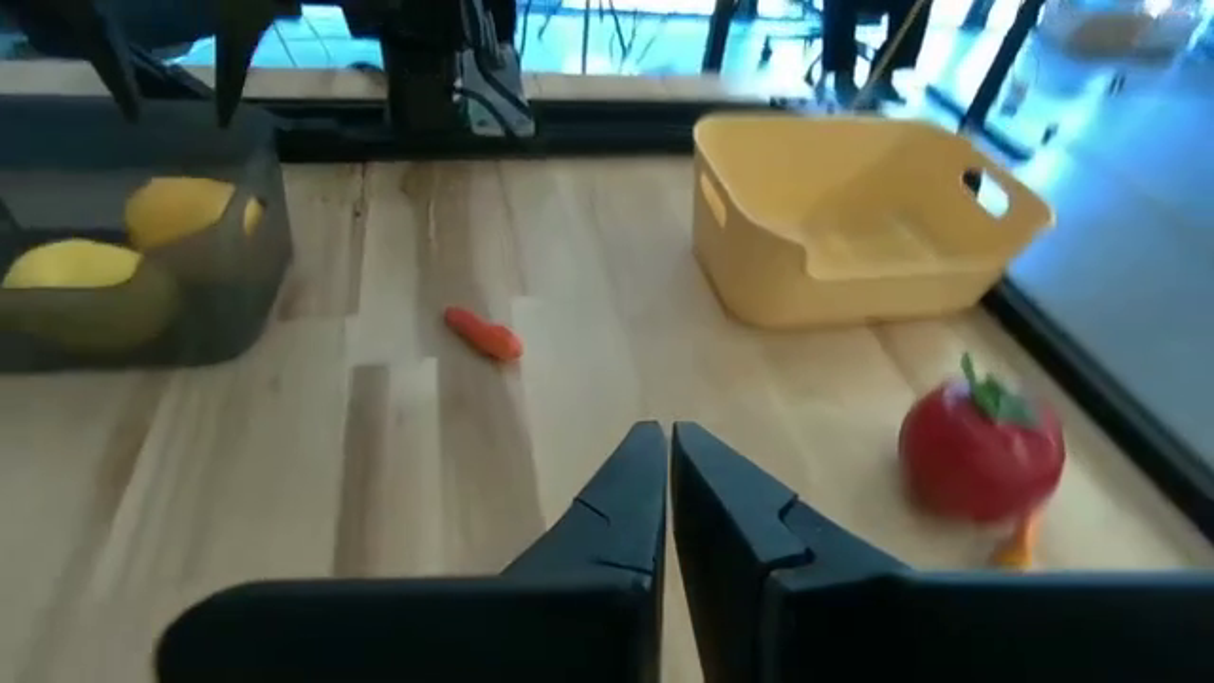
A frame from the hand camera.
(1) If you cut the photo vertically between the yellow lemon located at x=175, y=207 and the red fruit located at x=979, y=439, would the red fruit located at x=979, y=439 be on the right-hand piece?
Solution: yes
(2) Which half of the photo should I crop off to keep the yellow basket located at x=848, y=236, right or left?
Solution: left
(3) After a 180-degree roll of the camera about its lens axis, is the yellow lemon located at x=175, y=207 pictured to the right or left of the red fruit located at x=979, y=439?
Solution: right
(4) In a top-to-bottom list of what's in the photo, would the red fruit located at x=979, y=439 be placed ahead of the yellow lemon located at x=175, y=207?
Solution: no
(5) Suppose the robot's fingers can barely span the yellow basket located at x=848, y=236. Would they span the red fruit located at x=979, y=439?
Solution: yes
(6) If the picture were flipped upside down, would the yellow lemon located at x=175, y=207 be below the red fruit located at x=979, y=439?
Solution: yes
